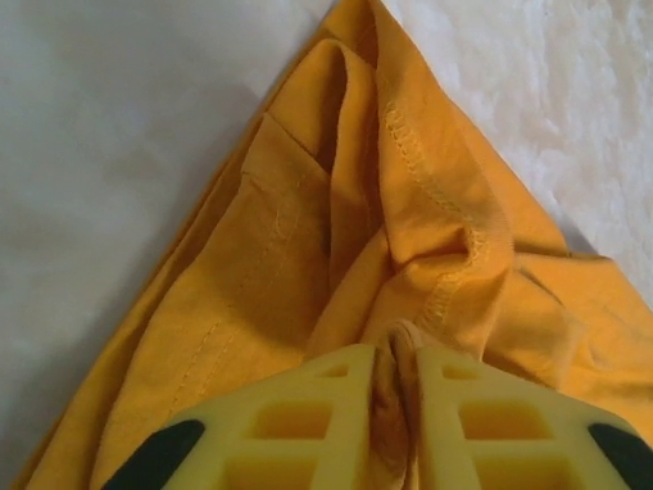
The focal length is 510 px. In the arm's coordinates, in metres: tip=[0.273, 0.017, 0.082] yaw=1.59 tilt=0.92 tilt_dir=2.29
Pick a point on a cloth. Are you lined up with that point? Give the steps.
Cloth: at (363, 217)
Spot straight below the gripper: (236, 324)
Offset right in the picture ≈ 0.036 m
Offset up in the picture ≈ 0.030 m
Picture right, in the arm's axes = (cos(yaw), sin(yaw)) = (cos(1.59), sin(1.59)) = (-0.019, 1.000)
Picture up, in the arm's axes = (-sin(yaw), cos(yaw)) = (-1.000, -0.019)
Move = offset right * picture right + offset up * picture up = 0.036 * (-0.019, 1.000) + 0.030 * (-1.000, -0.019) = (-0.031, 0.035) m
Goal = tip + move = (0.273, 0.017) + (-0.031, 0.035) = (0.242, 0.052) m
Length of the move = sqrt((-0.031)^2 + 0.035^2) = 0.047 m
Lined up (within 0.02 m)? 0.047 >= 0.02, so no
